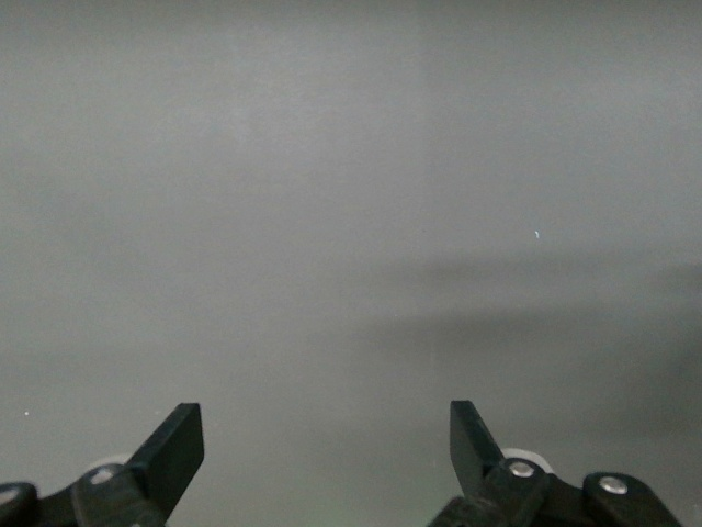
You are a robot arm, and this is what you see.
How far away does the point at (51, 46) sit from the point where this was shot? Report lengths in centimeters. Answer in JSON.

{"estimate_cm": 48.2}

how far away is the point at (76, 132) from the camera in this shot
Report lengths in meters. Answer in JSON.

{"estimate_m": 0.502}

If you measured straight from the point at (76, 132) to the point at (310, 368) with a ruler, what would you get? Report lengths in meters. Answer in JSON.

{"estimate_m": 0.406}

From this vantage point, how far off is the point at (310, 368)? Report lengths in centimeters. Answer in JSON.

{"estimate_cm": 56.0}

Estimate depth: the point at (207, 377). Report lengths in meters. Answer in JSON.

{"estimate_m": 0.569}

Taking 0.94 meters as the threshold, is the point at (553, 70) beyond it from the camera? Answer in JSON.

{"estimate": false}

